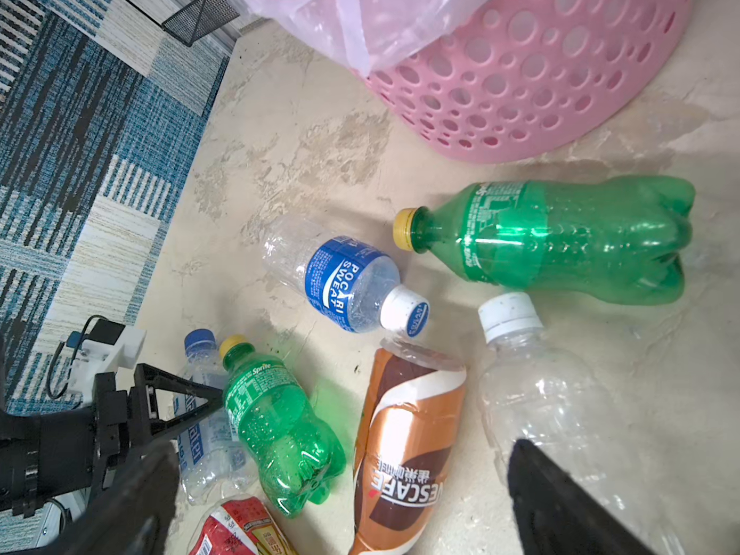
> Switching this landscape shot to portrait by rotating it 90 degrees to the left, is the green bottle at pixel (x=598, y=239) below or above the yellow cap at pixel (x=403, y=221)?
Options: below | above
above
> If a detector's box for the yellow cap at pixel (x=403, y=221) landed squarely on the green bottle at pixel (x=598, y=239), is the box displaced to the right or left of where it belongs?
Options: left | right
right
